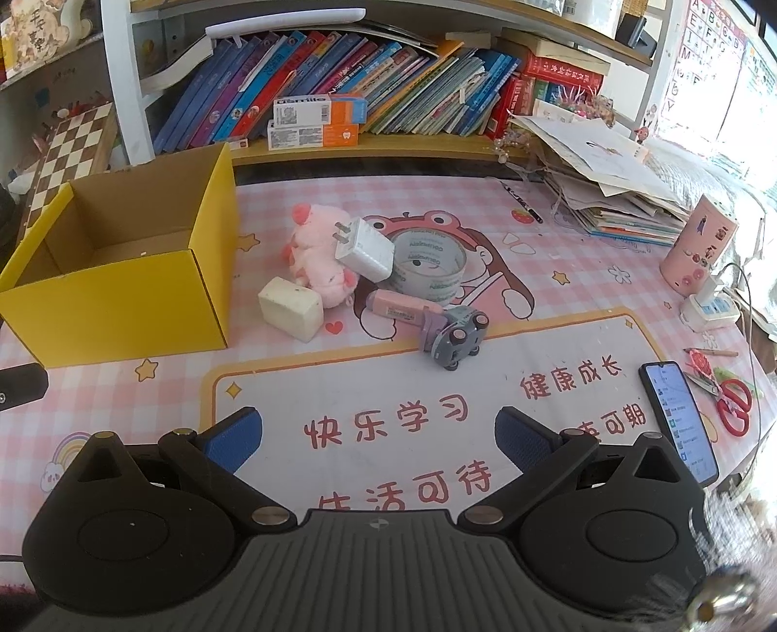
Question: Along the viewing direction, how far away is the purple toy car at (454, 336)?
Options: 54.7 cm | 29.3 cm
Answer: 29.3 cm

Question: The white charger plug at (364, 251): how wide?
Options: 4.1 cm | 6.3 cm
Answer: 6.3 cm

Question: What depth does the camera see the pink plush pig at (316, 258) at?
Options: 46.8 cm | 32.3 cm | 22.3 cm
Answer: 32.3 cm

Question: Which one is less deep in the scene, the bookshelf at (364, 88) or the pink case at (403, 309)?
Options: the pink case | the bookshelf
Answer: the pink case

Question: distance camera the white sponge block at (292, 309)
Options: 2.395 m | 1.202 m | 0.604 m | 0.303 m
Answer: 0.303 m

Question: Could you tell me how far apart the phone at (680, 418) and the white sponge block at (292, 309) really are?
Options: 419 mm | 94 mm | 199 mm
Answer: 419 mm

